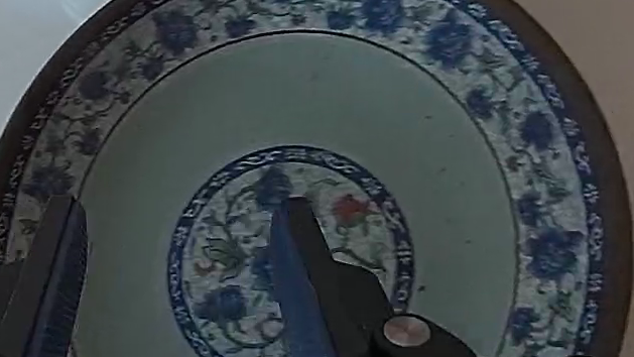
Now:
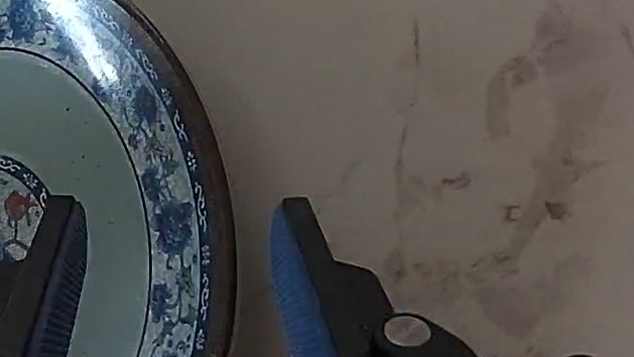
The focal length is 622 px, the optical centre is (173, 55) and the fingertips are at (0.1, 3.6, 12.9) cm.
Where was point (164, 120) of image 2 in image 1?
[561, 149]
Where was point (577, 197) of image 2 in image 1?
out of view
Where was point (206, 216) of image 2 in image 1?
[601, 247]
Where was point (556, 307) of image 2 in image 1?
out of view
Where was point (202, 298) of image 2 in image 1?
[584, 322]
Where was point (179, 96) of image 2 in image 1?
[588, 128]
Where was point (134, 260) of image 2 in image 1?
[494, 282]
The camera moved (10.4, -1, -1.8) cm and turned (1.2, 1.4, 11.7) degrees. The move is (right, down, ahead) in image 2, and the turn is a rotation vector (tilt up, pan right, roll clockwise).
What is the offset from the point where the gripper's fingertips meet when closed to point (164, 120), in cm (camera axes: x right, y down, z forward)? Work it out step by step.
In image 1: (561, 149)
Lens distortion: too large to triangulate
Depth by eye ~ 15.9 cm
Right of the camera = (x - centre x) * depth / focal length = (164 - 173) * 15.9 / 622 = -0.2 cm
Down from the camera = (y - centre y) * depth / focal length = (120 - 55) * 15.9 / 622 = 1.7 cm
From the fingertips = (right, down, depth) - fingertips = (-0.2, 1.7, 15.9) - (0.1, 3.6, 12.9) = (-0.3, -1.9, 3.0) cm
If I closed now, would that point be between the fingertips? no
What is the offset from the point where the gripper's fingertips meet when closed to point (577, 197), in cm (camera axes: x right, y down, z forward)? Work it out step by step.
In image 1: out of view, so can't triangulate
Depth by eye ~ 12.1 cm
Right of the camera ~ 9.5 cm
Down from the camera ~ 3.3 cm
From the fingertips = (right, down, depth) - fingertips = (9.5, 3.3, 12.1) - (0.1, 3.6, 12.9) = (9.4, -0.3, -0.8) cm
If I closed now, would that point be between the fingertips? no
